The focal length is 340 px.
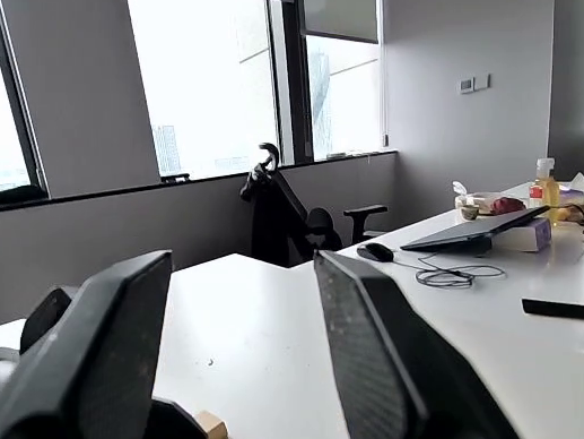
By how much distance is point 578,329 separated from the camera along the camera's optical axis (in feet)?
1.691

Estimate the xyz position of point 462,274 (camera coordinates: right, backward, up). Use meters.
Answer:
(0.347, -0.739, -0.114)

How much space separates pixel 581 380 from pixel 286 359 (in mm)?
342

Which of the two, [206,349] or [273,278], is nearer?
[206,349]

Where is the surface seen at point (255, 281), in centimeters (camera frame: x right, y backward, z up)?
(-8.5, -78.7, -14.4)

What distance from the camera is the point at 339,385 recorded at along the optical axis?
0.080 m

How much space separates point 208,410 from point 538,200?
1.018 metres

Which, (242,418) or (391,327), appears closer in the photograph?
(391,327)

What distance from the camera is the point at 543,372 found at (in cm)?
42.9

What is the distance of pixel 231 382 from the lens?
437 mm

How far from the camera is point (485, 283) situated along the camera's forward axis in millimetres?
690

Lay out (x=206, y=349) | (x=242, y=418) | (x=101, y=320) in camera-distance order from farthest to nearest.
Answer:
(x=206, y=349), (x=242, y=418), (x=101, y=320)

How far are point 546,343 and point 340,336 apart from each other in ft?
1.773

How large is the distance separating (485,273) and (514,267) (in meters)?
0.067

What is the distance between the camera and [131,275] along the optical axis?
0.241 feet

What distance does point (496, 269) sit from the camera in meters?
0.755

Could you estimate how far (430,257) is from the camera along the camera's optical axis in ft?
2.784

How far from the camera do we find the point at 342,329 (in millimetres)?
78

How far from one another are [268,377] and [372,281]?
42.3cm

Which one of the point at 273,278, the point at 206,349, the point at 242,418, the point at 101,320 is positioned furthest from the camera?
the point at 273,278

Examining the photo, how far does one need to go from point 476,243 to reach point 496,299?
31.7 centimetres

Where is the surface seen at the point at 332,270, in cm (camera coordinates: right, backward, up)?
(1.0, -8.5, -1.3)

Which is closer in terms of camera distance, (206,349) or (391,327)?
(391,327)
